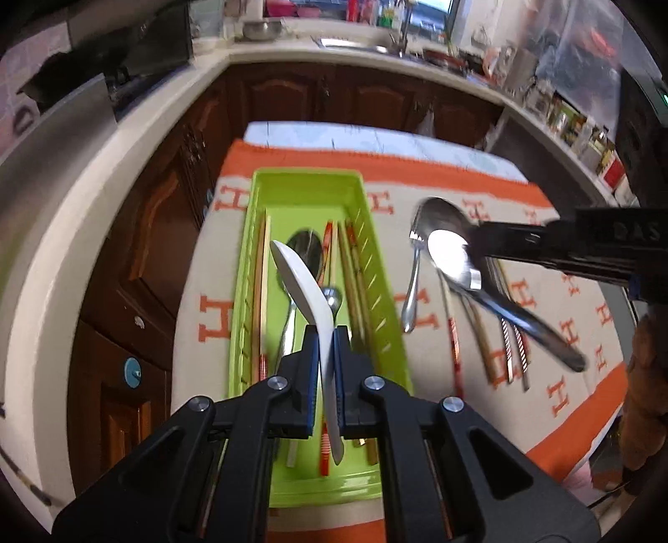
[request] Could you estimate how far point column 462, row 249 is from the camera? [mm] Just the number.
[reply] 131
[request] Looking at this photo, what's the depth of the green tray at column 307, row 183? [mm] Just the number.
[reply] 279
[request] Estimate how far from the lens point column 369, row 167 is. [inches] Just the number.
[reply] 14.5
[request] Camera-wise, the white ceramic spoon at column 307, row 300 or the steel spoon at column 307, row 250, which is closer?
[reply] white ceramic spoon
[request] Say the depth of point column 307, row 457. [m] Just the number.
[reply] 0.151
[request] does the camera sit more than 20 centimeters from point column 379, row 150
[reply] Yep.
